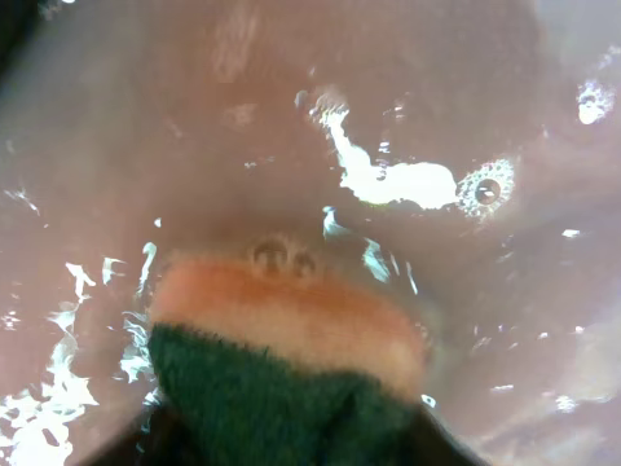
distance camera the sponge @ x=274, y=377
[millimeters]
69 millimeters.
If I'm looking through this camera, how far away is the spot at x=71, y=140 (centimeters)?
7.1 centimeters.
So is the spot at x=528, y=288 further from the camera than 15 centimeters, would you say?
No.
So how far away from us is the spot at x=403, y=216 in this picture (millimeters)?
79 millimeters.
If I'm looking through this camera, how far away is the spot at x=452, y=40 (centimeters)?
7.0 centimeters.
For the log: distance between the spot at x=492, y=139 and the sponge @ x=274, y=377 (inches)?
2.2 inches.
